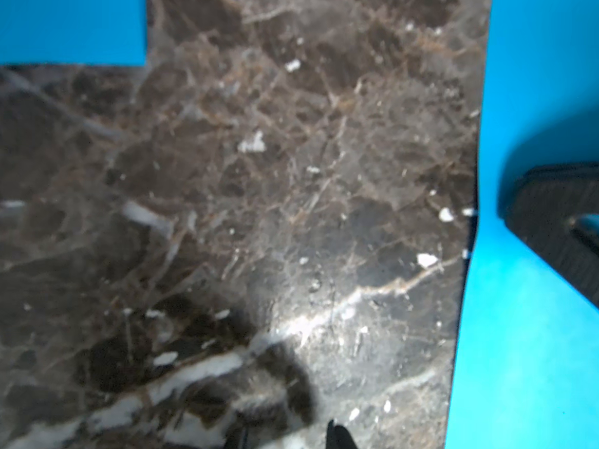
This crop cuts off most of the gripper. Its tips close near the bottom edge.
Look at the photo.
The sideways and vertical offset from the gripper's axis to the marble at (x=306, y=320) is 1 cm right and 3 cm up.
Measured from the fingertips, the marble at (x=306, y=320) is 3 cm away.
